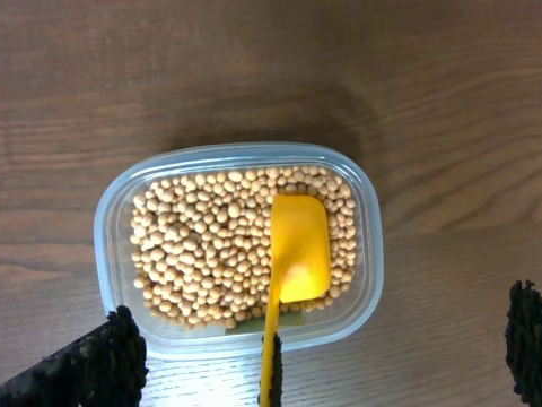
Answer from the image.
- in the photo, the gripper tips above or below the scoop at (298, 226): below
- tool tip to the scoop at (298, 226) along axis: 115 mm
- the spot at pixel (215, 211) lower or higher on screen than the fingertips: higher
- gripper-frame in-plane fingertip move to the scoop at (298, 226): left 8 mm, down 30 mm
